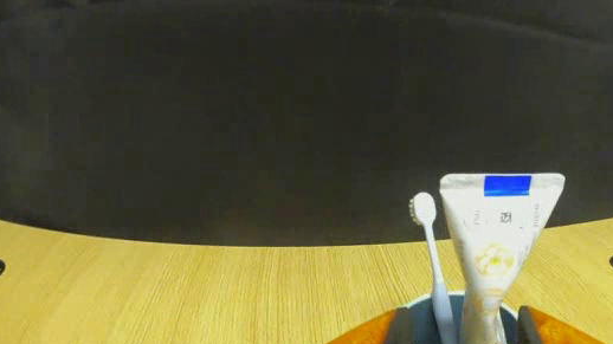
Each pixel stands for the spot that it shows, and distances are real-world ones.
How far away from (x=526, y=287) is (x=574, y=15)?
40.6 cm

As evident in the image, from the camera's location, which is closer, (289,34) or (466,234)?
(466,234)

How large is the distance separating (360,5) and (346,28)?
32 millimetres

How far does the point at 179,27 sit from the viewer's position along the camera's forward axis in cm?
37.8

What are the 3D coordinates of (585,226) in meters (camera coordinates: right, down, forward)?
(0.459, 0.117, 0.507)

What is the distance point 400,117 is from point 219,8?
0.25 meters

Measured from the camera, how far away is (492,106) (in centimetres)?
41.8

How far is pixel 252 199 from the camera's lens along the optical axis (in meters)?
0.49

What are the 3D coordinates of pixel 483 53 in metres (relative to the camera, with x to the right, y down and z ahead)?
(0.197, -0.159, 0.383)

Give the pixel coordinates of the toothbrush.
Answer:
[431,254]

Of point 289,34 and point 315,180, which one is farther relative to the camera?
point 315,180

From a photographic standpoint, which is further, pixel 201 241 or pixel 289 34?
pixel 201 241

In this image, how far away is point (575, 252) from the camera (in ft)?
1.45

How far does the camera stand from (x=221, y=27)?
0.38 metres

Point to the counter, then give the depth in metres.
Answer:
(181, 319), 0.389 metres

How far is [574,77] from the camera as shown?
0.39 meters

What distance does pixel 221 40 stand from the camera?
38.5 centimetres

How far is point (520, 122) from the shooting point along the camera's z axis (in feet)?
1.40

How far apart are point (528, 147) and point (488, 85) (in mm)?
126
